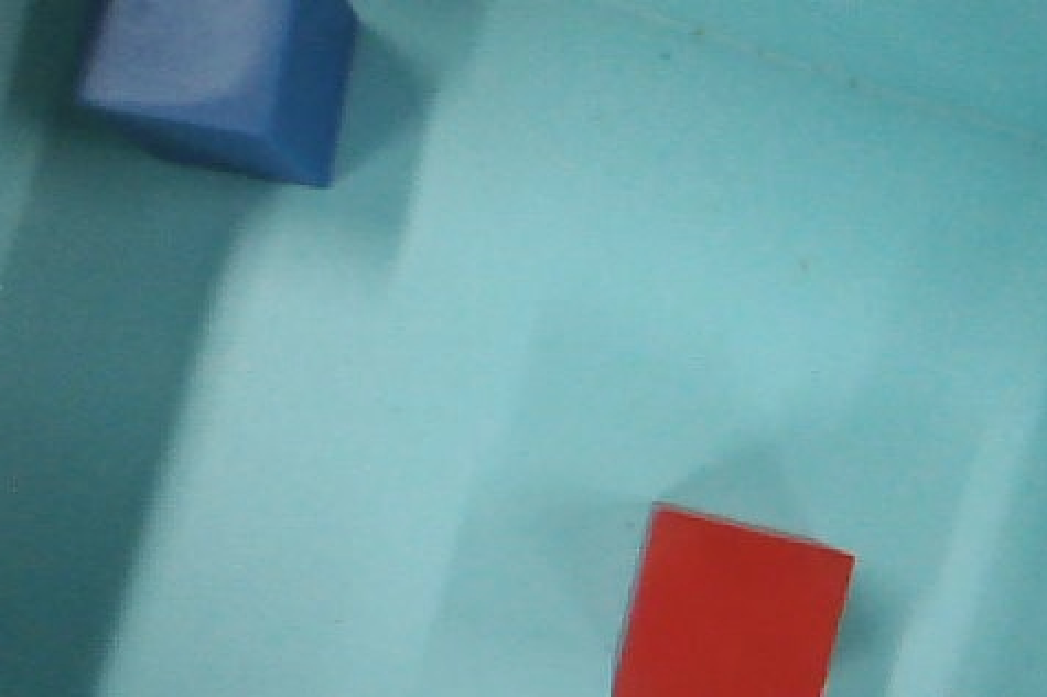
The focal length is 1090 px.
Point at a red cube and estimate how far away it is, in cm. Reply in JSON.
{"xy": [730, 627], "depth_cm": 18.2}
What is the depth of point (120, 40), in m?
0.19
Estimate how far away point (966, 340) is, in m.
0.23
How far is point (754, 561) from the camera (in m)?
0.18
